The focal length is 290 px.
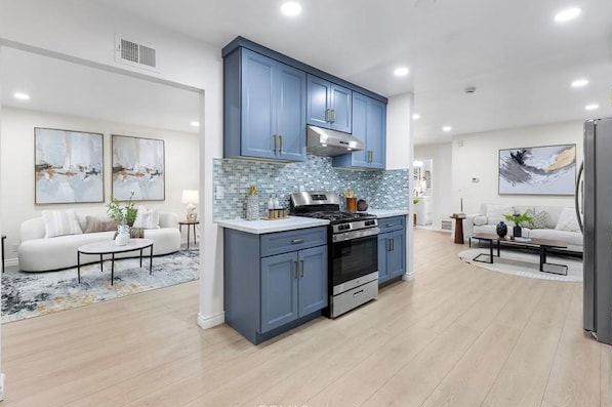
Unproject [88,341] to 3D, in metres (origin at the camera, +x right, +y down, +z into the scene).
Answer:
(-1.75, 1.12, 2.41)

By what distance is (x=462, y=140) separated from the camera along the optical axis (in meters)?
7.06

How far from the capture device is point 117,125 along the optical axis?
5.78 meters

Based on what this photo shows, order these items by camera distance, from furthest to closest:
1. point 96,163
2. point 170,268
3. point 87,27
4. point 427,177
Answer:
point 427,177 → point 96,163 → point 170,268 → point 87,27

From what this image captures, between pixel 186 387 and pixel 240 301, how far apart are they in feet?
2.49

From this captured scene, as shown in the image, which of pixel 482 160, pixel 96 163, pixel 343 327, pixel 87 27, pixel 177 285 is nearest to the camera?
pixel 87 27

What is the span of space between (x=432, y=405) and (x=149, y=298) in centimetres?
299

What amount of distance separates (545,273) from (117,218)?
6.78m

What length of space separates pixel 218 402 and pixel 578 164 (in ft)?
24.2

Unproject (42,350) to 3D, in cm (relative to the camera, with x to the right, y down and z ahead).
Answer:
(-201, 112, 229)

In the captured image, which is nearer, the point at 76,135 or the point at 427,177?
the point at 76,135

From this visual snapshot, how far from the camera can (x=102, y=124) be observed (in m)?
5.61

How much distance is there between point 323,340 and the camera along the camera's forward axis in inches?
93.7

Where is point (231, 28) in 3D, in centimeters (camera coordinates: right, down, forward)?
(-60, -142, 239)

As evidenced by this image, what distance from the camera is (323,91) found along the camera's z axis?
3.26m

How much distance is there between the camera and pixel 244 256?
2.44 meters

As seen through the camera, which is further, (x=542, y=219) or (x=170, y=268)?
(x=542, y=219)

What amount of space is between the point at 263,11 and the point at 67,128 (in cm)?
494

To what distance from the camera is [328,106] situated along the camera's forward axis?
3.32 meters

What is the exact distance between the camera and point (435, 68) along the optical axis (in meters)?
3.15

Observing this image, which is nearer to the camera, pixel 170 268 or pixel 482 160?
pixel 170 268

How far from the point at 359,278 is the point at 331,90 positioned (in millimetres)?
2109

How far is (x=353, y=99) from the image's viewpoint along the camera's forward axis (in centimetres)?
364
